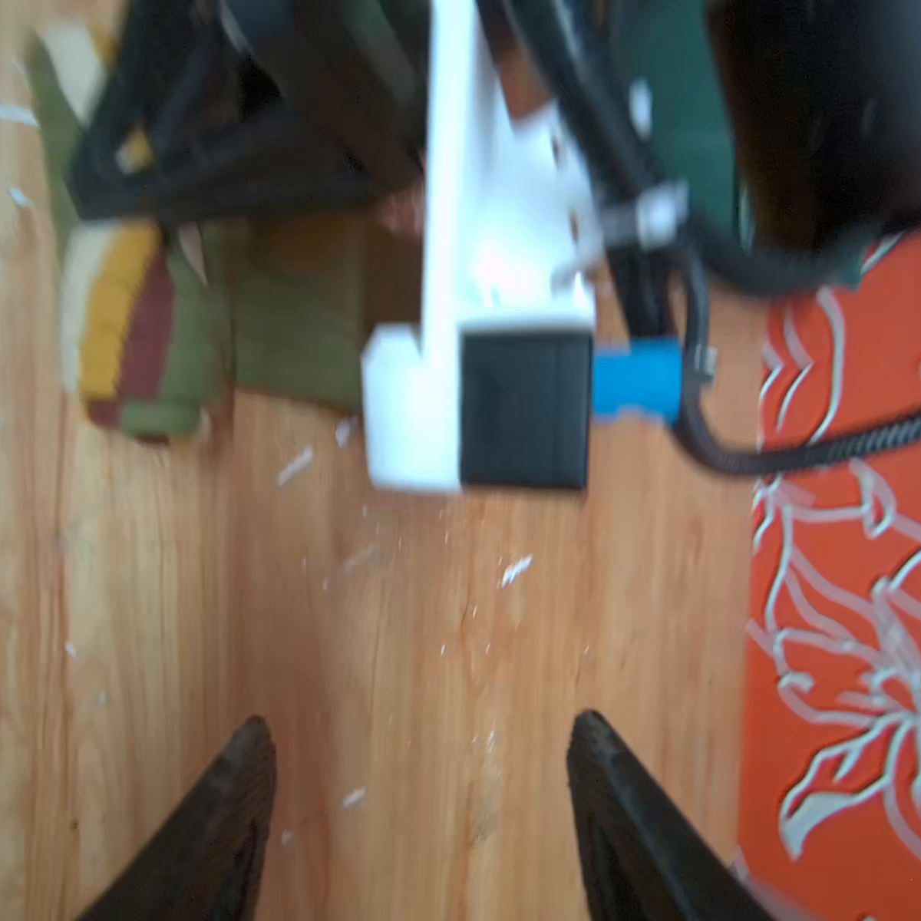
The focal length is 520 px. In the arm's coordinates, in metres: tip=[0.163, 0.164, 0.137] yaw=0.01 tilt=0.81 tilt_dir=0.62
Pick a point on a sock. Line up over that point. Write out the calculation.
Sock: pixel (183, 335)
Going straight down, the gripper lands at: (194, 584)
Offset right in the image ≈ -0.014 m
Offset up in the image ≈ 0.077 m
Image right, in the arm's axes = (cos(yaw), sin(yaw)) = (cos(0.01), sin(0.01)) = (1.000, 0.010)
Image up, in the arm's axes = (-sin(yaw), cos(yaw)) = (-0.010, 1.000)
Move = offset right × image right + offset up × image up = -0.014 × (1.000, 0.010) + 0.077 × (-0.010, 1.000) = (-0.015, 0.077) m
Target = tip + move = (0.163, 0.164) + (-0.015, 0.077) = (0.148, 0.241) m
Distance to move = √((-0.015)² + 0.077²) = 0.078 m
Lined up already (within 0.02 m)? 0.078 ≥ 0.02, so no
